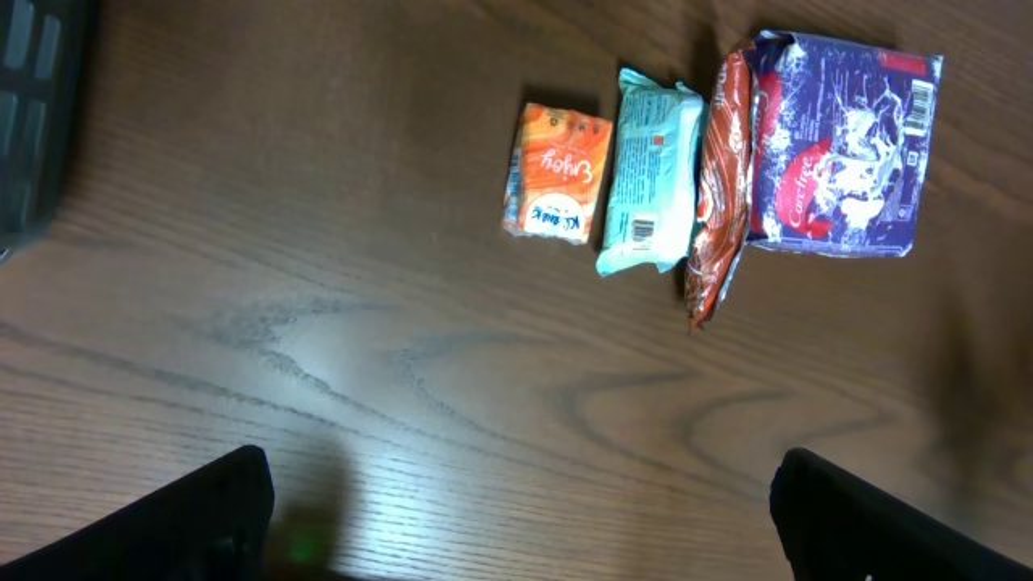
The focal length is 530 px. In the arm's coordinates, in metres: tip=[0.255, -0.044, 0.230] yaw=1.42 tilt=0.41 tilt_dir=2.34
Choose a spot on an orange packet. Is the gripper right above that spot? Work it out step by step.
Orange packet: pixel (560, 147)
Spot straight below the gripper: (421, 293)
Gap right in the picture ≈ 0.078 m
Gap up in the picture ≈ 0.088 m
Picture right, in the arm's axes = (cos(yaw), sin(yaw)) = (cos(1.42), sin(1.42)) = (0.150, 0.989)
Picture up, in the arm's axes = (-sin(yaw), cos(yaw)) = (-0.989, 0.150)
Move = gap right × picture right + gap up × picture up = 0.078 × (0.150, 0.989) + 0.088 × (-0.989, 0.150) = (-0.075, 0.090) m
Target = tip + move = (0.255, -0.044) + (-0.075, 0.090) = (0.180, 0.046) m
Distance to move = √((-0.075)² + 0.090²) = 0.117 m
Lined up (within 0.02 m)? 0.117 ≥ 0.02, so no
